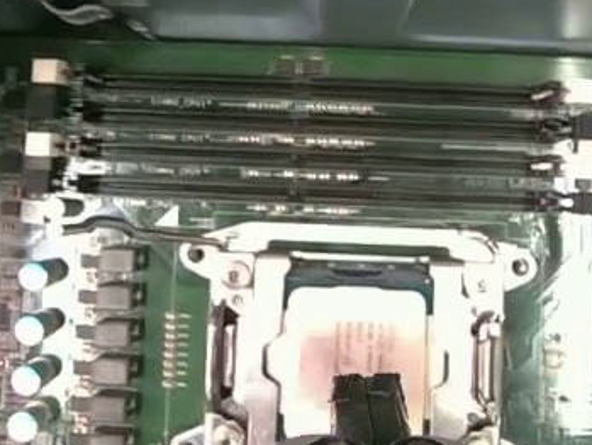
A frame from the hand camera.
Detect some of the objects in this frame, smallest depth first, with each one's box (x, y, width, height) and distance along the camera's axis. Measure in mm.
1. cylindrical capacitor: [7, 397, 51, 46], 186 mm
2. cylindrical capacitor: [10, 353, 51, 44], 187 mm
3. cylindrical capacitor: [14, 307, 52, 39], 189 mm
4. cylindrical capacitor: [17, 258, 51, 34], 190 mm
5. black RAM slot: [87, 75, 478, 35], 194 mm
6. black RAM slot: [98, 143, 465, 34], 199 mm
7. black cable: [61, 216, 161, 30], 199 mm

